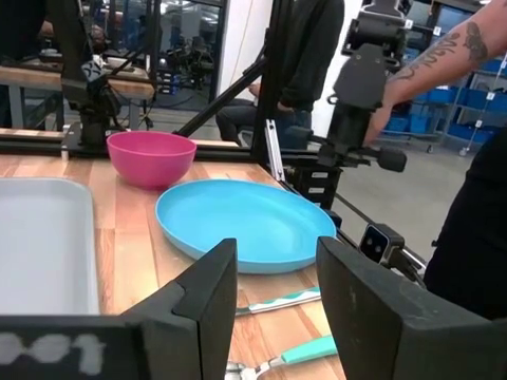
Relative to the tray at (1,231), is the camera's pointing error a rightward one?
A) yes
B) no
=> A)
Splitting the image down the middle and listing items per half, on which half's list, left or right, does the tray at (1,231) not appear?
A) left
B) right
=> B)
